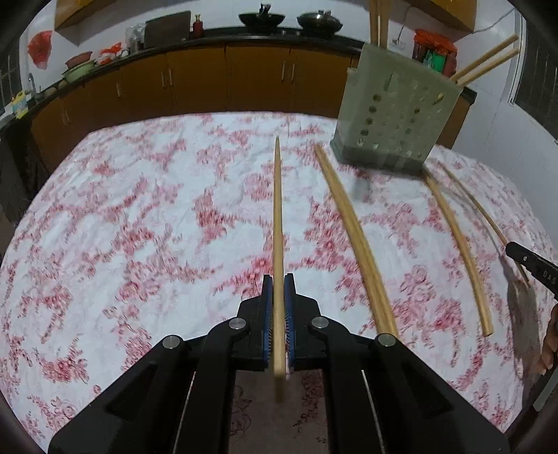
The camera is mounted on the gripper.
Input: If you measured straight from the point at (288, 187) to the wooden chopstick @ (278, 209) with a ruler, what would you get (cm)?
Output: 4.3 centimeters
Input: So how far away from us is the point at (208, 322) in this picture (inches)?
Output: 4.6 inches
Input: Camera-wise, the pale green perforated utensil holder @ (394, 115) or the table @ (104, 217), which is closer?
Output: the table
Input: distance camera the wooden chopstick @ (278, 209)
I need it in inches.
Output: 6.6 inches
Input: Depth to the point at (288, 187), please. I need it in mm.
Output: 201 millimeters
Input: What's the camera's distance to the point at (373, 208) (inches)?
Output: 7.6 inches
